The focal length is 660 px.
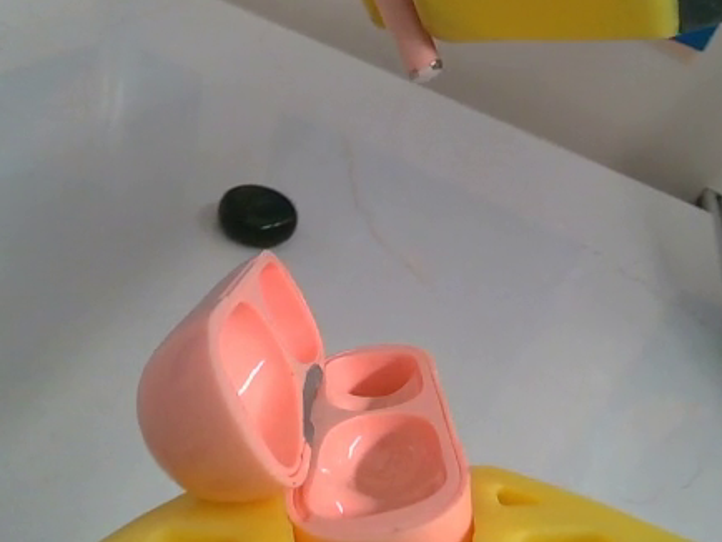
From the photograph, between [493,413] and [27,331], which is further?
[493,413]

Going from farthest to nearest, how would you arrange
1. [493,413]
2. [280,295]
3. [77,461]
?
[493,413]
[77,461]
[280,295]

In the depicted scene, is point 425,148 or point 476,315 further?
point 425,148

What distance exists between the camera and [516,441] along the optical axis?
33.5cm

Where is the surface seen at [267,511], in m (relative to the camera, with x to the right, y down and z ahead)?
(-0.010, 0.027, 0.074)

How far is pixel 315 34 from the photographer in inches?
29.81

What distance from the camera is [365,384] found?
0.103 meters

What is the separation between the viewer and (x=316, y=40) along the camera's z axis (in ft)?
2.496

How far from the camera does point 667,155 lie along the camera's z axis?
68.7cm

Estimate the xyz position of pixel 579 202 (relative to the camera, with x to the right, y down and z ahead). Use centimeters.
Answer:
(19.5, -6.2, 57.5)

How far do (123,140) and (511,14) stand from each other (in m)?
0.401

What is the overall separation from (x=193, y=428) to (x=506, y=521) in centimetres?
3.5

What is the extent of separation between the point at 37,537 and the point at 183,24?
20.53 inches

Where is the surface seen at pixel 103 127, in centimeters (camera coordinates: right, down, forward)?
(-17.8, -10.0, 45.6)

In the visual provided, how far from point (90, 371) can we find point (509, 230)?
1.049ft

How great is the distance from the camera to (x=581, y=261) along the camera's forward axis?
19.46 inches

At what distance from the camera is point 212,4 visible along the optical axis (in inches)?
27.52

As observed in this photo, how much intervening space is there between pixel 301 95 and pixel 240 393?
53.9 cm

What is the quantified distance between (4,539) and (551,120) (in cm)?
63.8

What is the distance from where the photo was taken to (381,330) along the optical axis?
1.228 feet

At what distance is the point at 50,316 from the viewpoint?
1.040ft

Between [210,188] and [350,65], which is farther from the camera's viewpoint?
[350,65]

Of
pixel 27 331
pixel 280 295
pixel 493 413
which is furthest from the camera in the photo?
pixel 493 413
